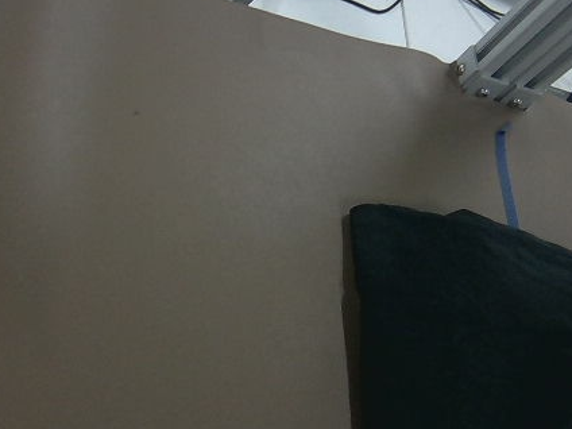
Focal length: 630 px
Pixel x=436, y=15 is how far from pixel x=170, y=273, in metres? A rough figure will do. Roughly 0.52 metres.
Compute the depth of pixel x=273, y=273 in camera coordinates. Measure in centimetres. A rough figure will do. Pixel x=273, y=273 sits about 37 centimetres away.
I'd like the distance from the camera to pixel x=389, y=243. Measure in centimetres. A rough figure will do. It's roughly 40 centimetres from the lens.
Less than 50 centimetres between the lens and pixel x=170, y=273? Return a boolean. True
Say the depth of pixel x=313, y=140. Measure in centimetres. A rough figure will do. Roughly 42 centimetres from the viewpoint.
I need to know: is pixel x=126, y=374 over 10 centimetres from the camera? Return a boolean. True
